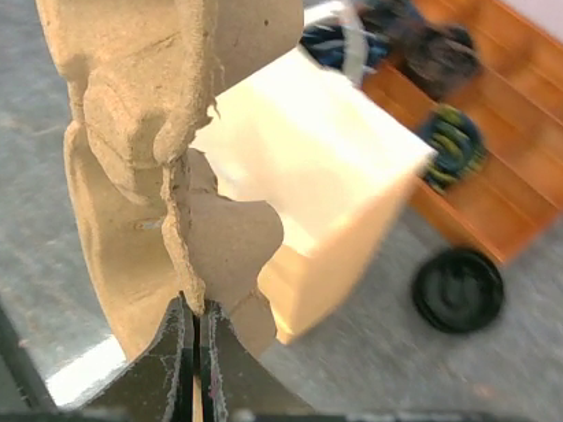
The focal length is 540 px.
will need to grip the black lid @ 458,291, how wide is it
Reply in plain English. The span of the black lid @ 458,291 from edge to edge is 8.8 cm.
At what distance from the camera does the black lid @ 458,291 appear? Reply in plain English. The black lid @ 458,291 lies at roughly 55.7 cm from the camera.
how far away is the wooden tray @ 560,126 from the black lid @ 458,291
Reply in plain English. A string stretched from the black lid @ 458,291 to the wooden tray @ 560,126 would measure 22.5 cm.
Please tell me the depth of the wooden tray as seen from the camera. Reply in plain English. The wooden tray has a depth from the camera of 59.0 cm.
